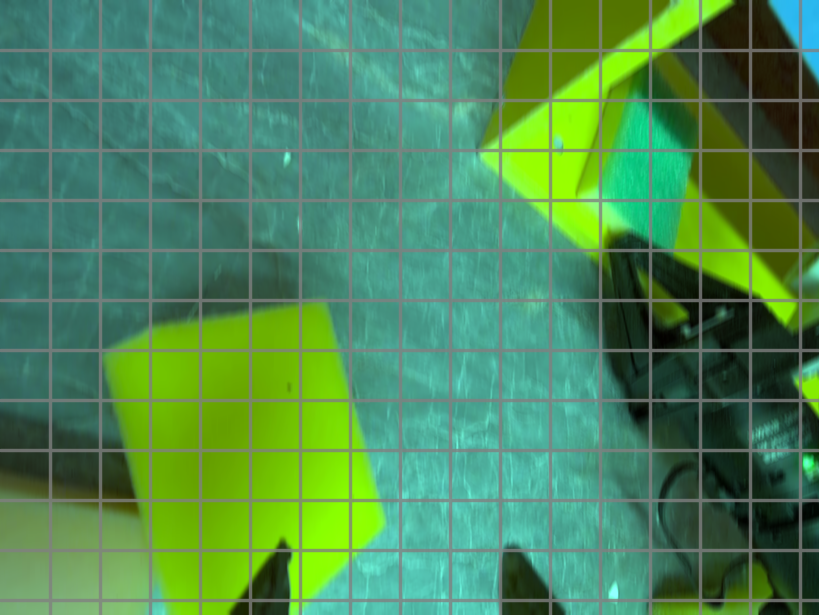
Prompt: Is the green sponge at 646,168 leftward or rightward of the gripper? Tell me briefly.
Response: From what I can see, right.

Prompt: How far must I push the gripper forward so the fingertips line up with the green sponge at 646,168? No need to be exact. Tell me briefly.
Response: Roughly 9 inches.

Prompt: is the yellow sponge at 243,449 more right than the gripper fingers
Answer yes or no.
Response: No

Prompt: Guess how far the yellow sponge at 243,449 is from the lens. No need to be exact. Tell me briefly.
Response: Depth: 5 inches.

